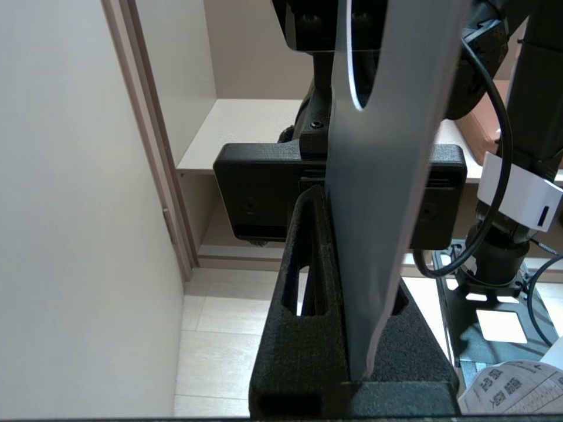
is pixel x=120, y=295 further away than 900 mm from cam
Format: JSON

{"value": false}

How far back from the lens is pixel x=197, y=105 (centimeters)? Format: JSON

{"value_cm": 122.2}

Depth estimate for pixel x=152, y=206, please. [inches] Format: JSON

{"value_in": 37.6}

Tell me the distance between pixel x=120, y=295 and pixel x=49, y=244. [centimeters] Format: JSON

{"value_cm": 22.9}

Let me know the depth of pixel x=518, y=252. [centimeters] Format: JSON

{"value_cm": 52.4}

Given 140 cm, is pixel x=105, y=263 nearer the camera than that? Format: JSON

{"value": true}

